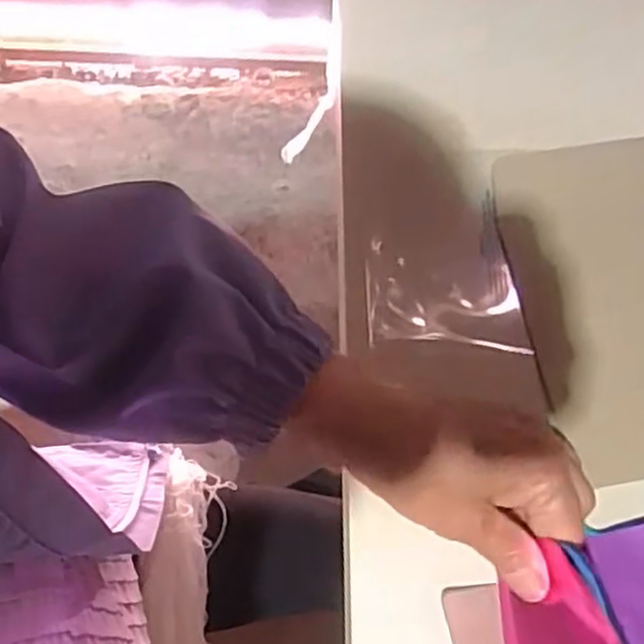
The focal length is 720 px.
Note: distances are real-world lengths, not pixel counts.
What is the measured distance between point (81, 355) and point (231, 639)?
34.04 inches

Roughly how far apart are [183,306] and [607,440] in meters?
0.238

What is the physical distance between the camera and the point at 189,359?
0.311 metres

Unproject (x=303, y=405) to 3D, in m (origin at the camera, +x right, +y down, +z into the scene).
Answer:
(-0.010, 0.039, 0.319)

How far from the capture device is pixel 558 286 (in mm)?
431

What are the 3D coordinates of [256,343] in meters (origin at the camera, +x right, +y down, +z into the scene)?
(-0.030, 0.012, 0.313)

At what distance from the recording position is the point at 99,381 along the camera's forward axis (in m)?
0.317

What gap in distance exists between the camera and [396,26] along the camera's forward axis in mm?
489

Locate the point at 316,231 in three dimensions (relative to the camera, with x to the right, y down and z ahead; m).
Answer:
(-0.026, -0.153, 1.423)

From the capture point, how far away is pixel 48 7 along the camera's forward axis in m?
1.380

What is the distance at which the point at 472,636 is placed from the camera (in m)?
0.351

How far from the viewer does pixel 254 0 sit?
57.14 inches

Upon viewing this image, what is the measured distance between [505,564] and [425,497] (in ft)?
0.180

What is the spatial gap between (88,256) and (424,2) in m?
0.286

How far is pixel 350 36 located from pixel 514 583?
0.336 metres

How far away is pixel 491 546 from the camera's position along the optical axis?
332 millimetres

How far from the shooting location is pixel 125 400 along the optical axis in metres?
0.320

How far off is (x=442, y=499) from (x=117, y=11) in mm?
1348
